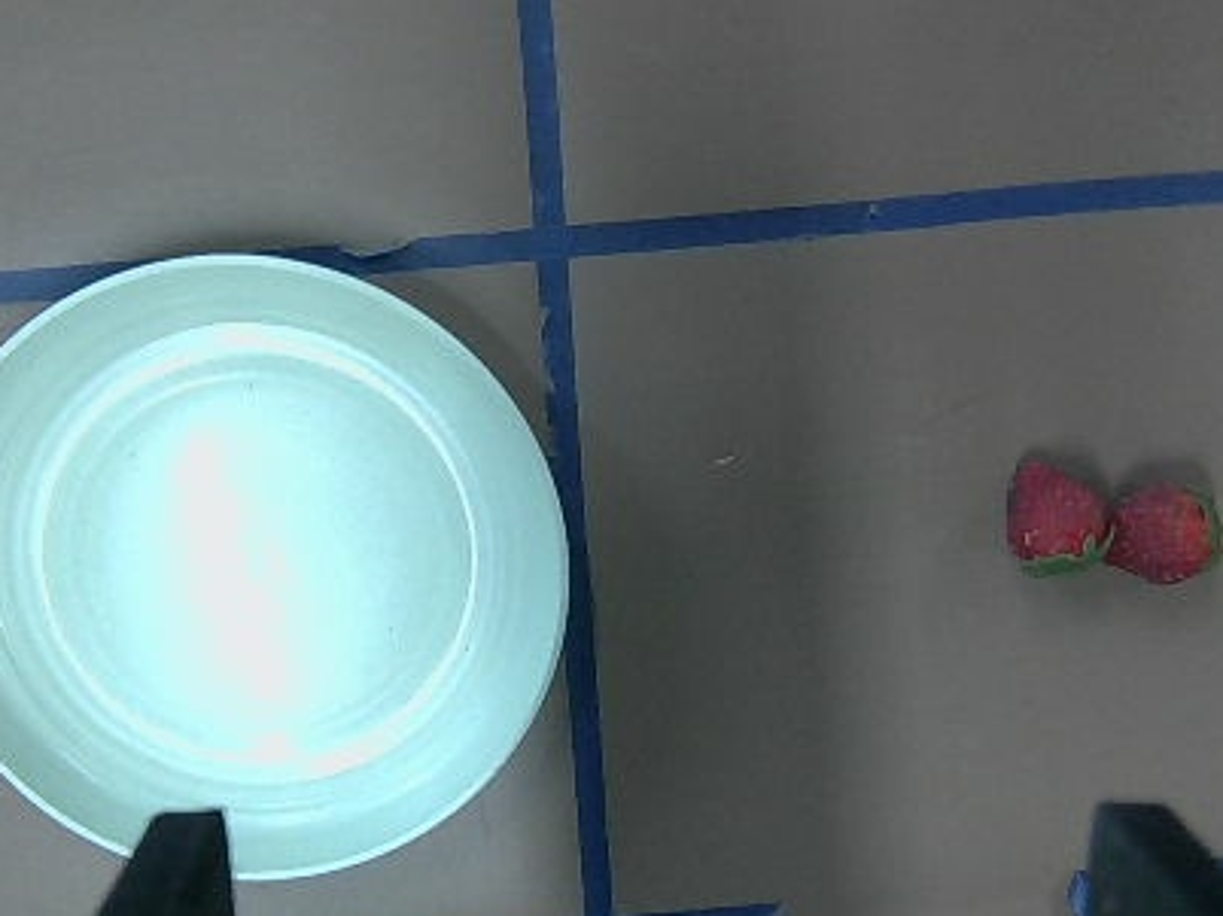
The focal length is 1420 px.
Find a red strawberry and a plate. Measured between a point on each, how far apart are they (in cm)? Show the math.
Red strawberry: at (1060, 518), depth ≈ 43.9 cm
Plate: at (241, 558), depth ≈ 44.9 cm
Gap across the image ≈ 25.5 cm
Depth gap = 44.9 - 43.9 = 1.0 cm
Distance = √(gap across the image² + depth gap²) = √(25.5² + 1.0²) = 25.5 cm
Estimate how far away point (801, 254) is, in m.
0.441
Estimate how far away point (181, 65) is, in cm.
41.8
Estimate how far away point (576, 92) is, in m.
0.425
